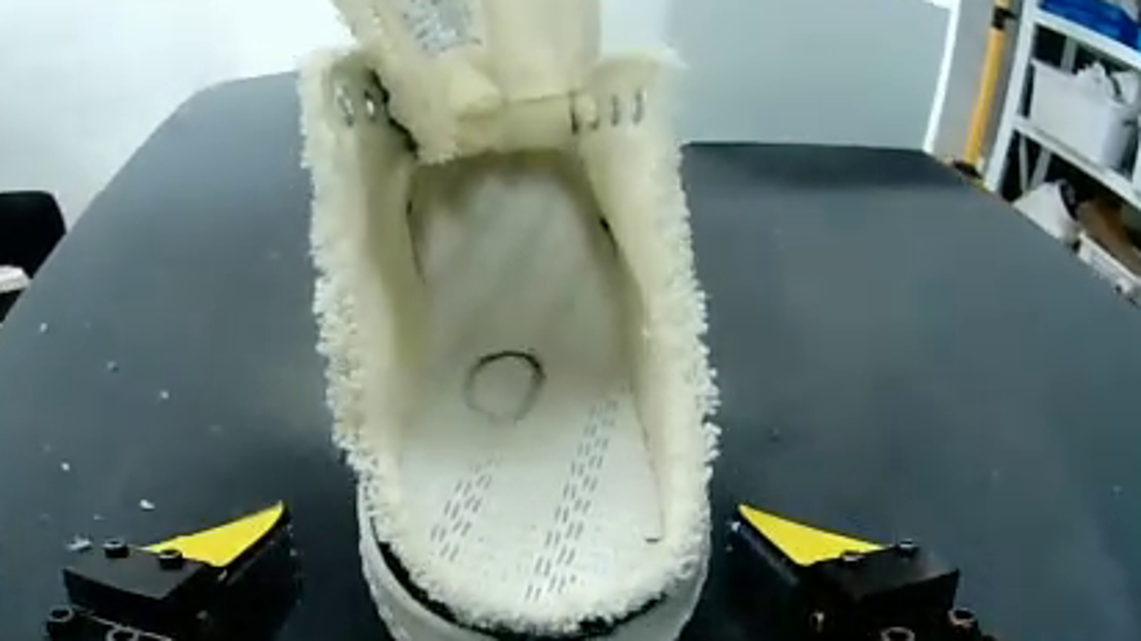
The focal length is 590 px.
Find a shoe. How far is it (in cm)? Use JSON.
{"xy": [523, 490], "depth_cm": 13.3}
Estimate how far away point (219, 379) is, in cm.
18.0
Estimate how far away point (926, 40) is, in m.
0.36
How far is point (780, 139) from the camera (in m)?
0.40
